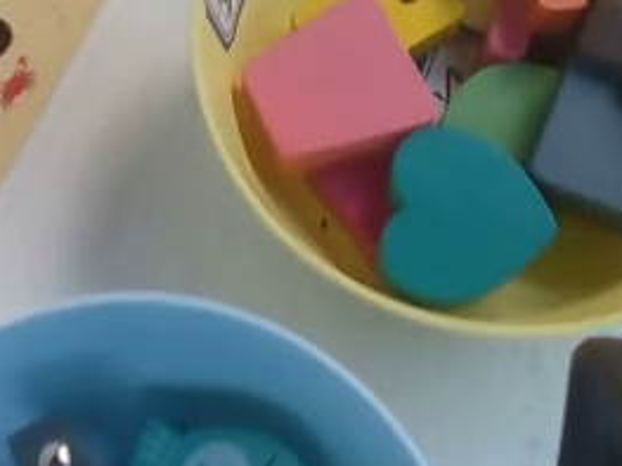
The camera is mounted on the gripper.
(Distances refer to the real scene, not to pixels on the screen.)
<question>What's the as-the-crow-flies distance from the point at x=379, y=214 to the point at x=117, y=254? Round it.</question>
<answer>6 centimeters.</answer>
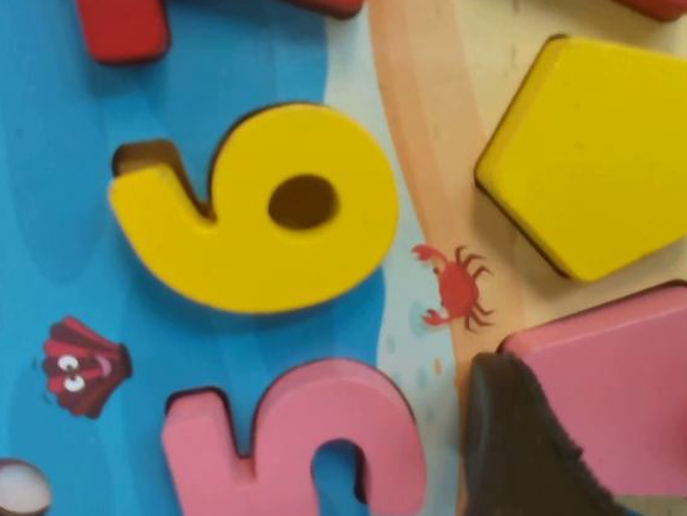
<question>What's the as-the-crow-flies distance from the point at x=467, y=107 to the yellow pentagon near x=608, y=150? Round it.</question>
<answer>2 centimeters.</answer>
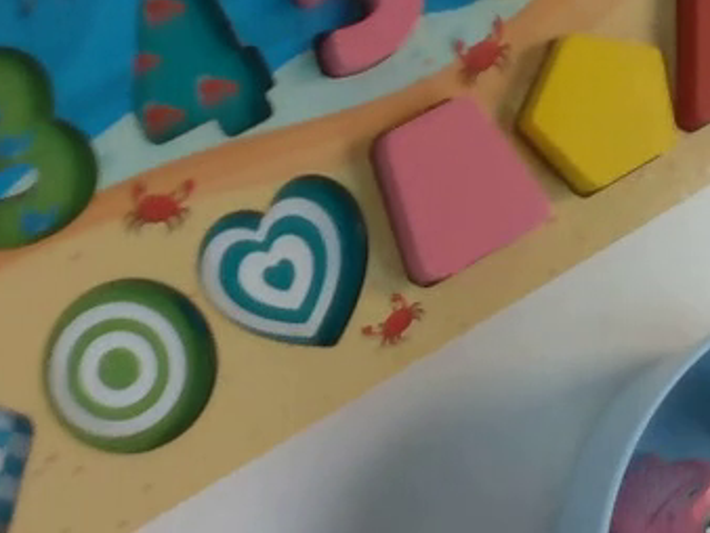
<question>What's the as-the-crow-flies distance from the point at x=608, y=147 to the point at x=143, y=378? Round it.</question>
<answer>11 centimeters.</answer>
